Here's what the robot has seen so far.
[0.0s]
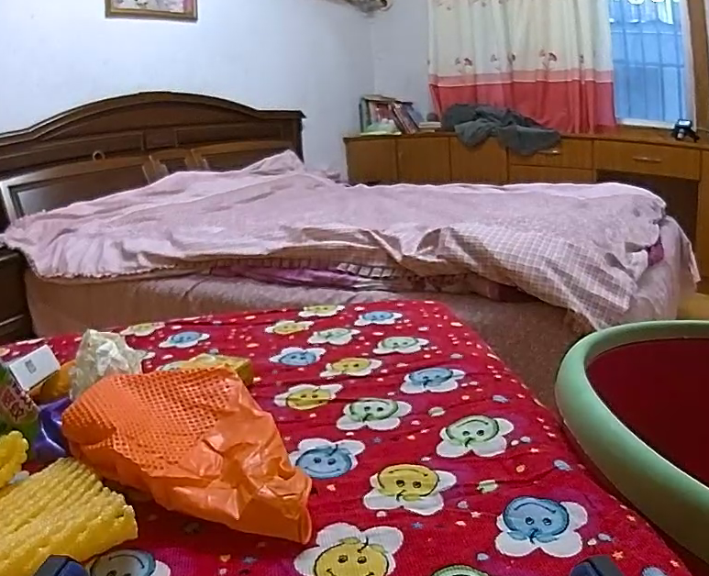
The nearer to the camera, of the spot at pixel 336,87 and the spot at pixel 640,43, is the spot at pixel 640,43.
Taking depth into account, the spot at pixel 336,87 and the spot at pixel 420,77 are 1.9ft apart.
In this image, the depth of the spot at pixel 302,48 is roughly 11.1ft.
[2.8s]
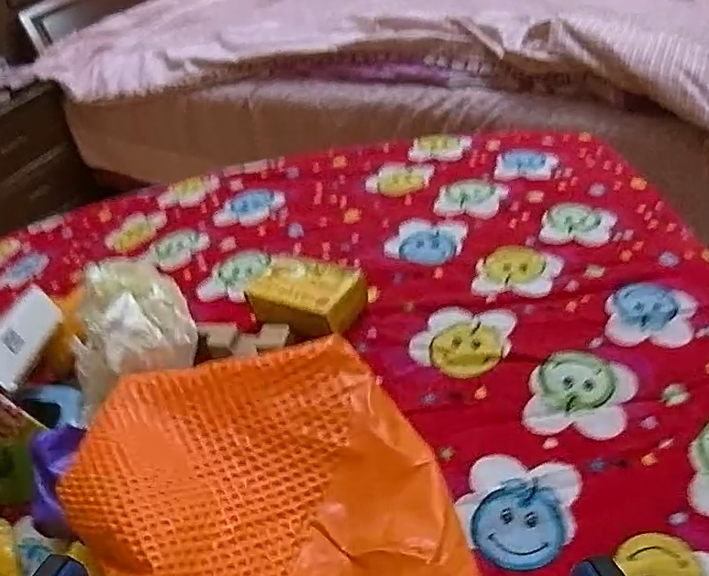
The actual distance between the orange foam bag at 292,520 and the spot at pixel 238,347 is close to 0.3ft.
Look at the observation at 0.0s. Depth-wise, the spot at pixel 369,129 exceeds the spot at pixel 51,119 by 5.8ft.
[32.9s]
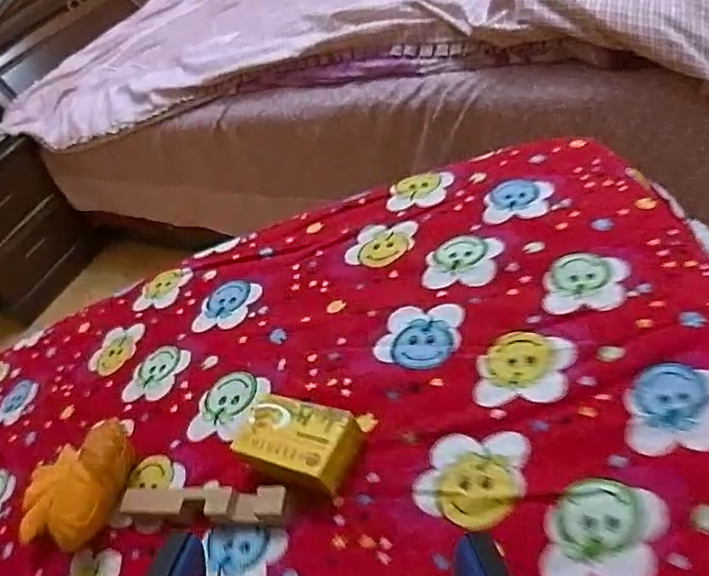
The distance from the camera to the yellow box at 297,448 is 0.6ft.
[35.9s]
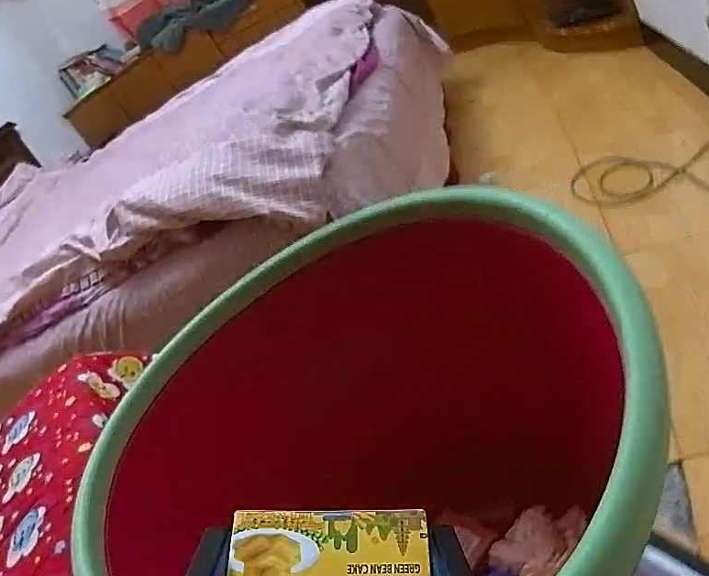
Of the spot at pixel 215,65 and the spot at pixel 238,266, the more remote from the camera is the spot at pixel 215,65.
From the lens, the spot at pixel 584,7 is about 6.9ft away.
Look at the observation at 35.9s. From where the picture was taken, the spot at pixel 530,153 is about 5.1ft away.
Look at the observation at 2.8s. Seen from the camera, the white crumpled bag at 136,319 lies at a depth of 0.6ft.
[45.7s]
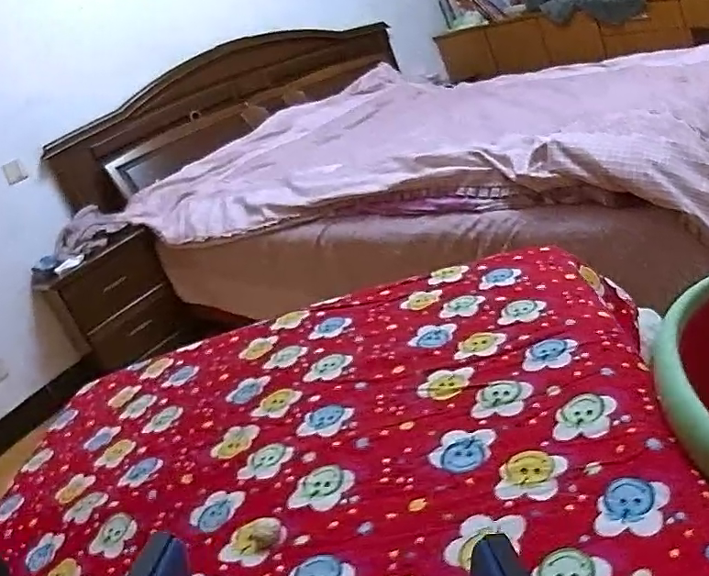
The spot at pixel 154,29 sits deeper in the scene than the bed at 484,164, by 4.2ft.
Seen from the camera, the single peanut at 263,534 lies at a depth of 0.9ft.
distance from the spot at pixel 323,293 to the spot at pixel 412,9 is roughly 9.0ft
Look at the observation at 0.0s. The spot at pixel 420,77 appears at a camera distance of 12.3ft.
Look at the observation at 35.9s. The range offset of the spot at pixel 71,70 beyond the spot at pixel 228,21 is 1.5ft.
